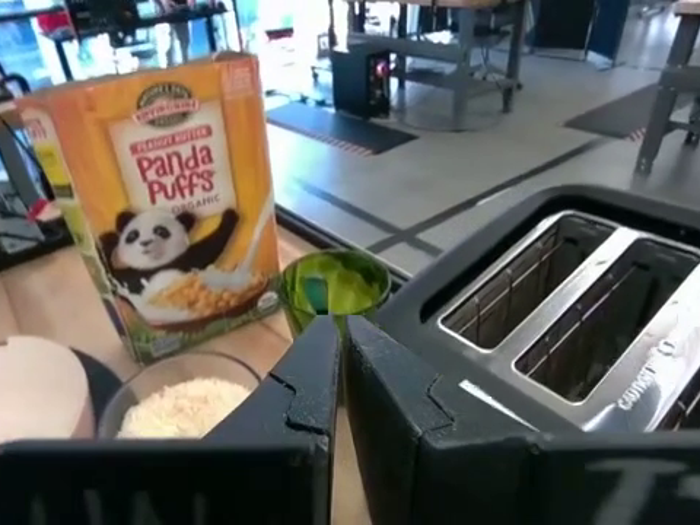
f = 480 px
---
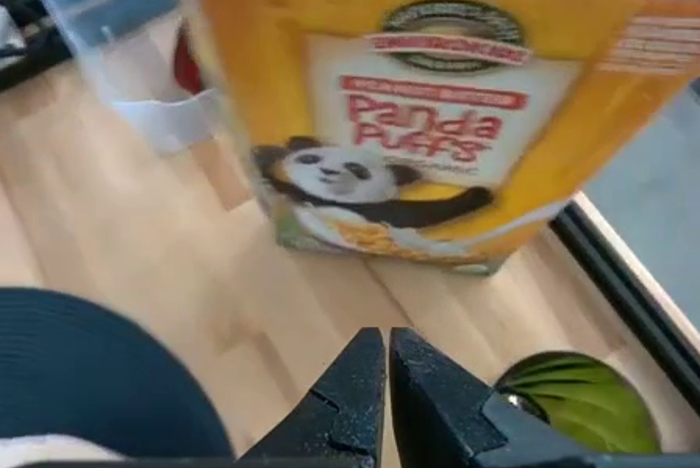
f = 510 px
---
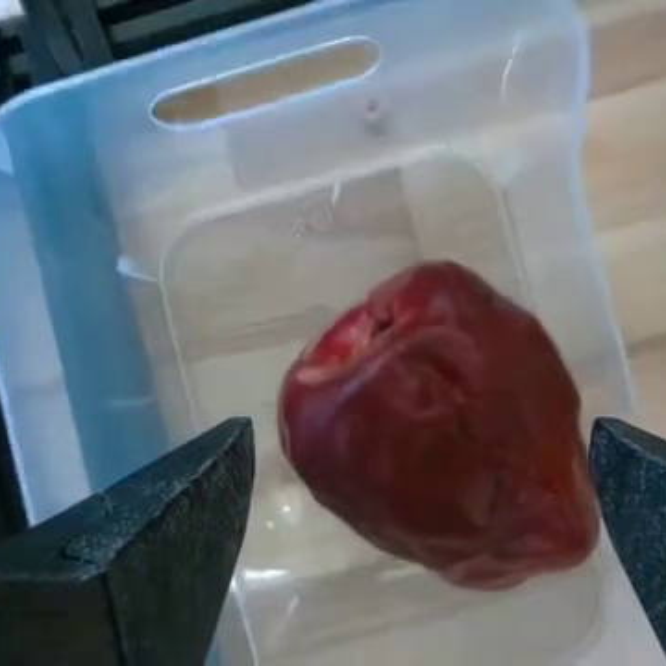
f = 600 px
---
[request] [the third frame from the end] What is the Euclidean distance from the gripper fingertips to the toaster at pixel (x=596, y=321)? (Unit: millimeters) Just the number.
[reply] 210
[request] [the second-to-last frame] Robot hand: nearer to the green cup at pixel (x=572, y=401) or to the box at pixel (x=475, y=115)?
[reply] box
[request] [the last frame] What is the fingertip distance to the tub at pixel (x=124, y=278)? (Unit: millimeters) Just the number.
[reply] 144
